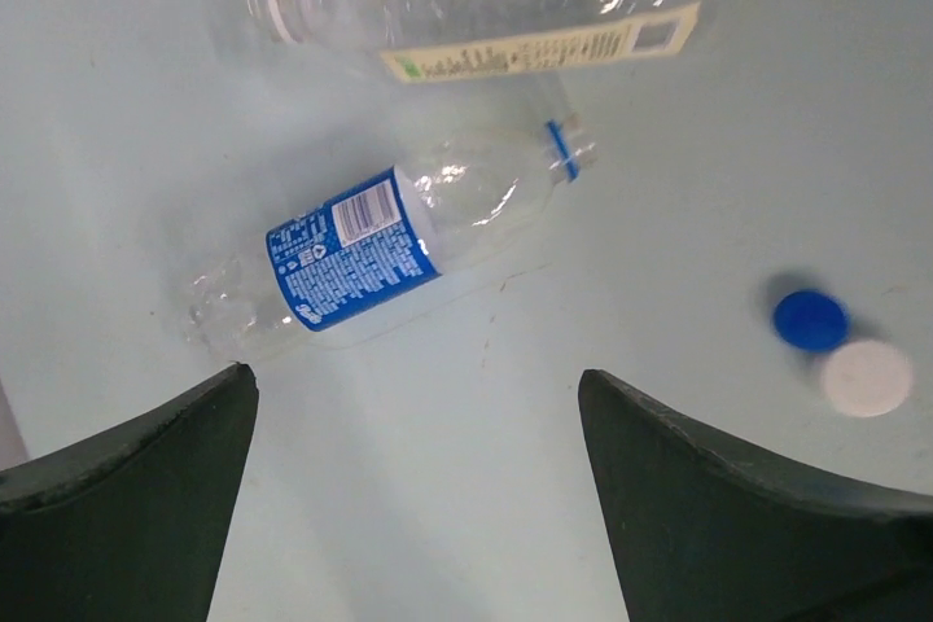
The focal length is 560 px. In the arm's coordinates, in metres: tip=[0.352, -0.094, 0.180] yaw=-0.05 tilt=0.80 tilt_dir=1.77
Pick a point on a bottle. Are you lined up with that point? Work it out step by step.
Bottle: pixel (443, 210)
Spot straight below the gripper: (490, 309)
Gap right in the picture: about -0.019 m
Gap up in the picture: about 0.053 m
Picture right, in the arm's axes = (cos(yaw), sin(yaw)) = (cos(-0.05), sin(-0.05)) = (0.999, -0.050)
Picture up, in the arm's axes = (-sin(yaw), cos(yaw)) = (0.050, 0.999)
Move = gap right * picture right + gap up * picture up = -0.019 * (0.999, -0.050) + 0.053 * (0.050, 0.999) = (-0.016, 0.054) m
Goal = tip + move = (0.352, -0.094) + (-0.016, 0.054) = (0.336, -0.040) m
Length of the move = sqrt((-0.016)^2 + 0.054^2) = 0.056 m
Lined up (within 0.02 m)? 0.056 >= 0.02, so no
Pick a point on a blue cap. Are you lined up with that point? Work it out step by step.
Blue cap: pixel (809, 314)
Spot straight below the gripper: (490, 309)
Gap right in the picture: about 0.158 m
Gap up in the picture: about 0.003 m
Picture right, in the arm's axes = (cos(yaw), sin(yaw)) = (cos(-0.05), sin(-0.05)) = (0.999, -0.050)
Picture up, in the arm's axes = (-sin(yaw), cos(yaw)) = (0.050, 0.999)
Move = gap right * picture right + gap up * picture up = 0.158 * (0.999, -0.050) + 0.003 * (0.050, 0.999) = (0.158, -0.005) m
Goal = tip + move = (0.352, -0.094) + (0.158, -0.005) = (0.510, -0.099) m
Length of the move = sqrt(0.158^2 + (-0.005)^2) = 0.158 m
Lined up (within 0.02 m)? 0.158 >= 0.02, so no
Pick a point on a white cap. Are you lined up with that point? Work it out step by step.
White cap: pixel (866, 375)
Spot straight below the gripper: (490, 309)
Gap right in the picture: about 0.185 m
Gap up in the picture: about -0.026 m
Picture right, in the arm's axes = (cos(yaw), sin(yaw)) = (cos(-0.05), sin(-0.05)) = (0.999, -0.050)
Picture up, in the arm's axes = (-sin(yaw), cos(yaw)) = (0.050, 0.999)
Move = gap right * picture right + gap up * picture up = 0.185 * (0.999, -0.050) + (-0.026) * (0.050, 0.999) = (0.184, -0.035) m
Goal = tip + move = (0.352, -0.094) + (0.184, -0.035) = (0.536, -0.129) m
Length of the move = sqrt(0.184^2 + (-0.035)^2) = 0.187 m
Lined up (within 0.02 m)? 0.187 >= 0.02, so no
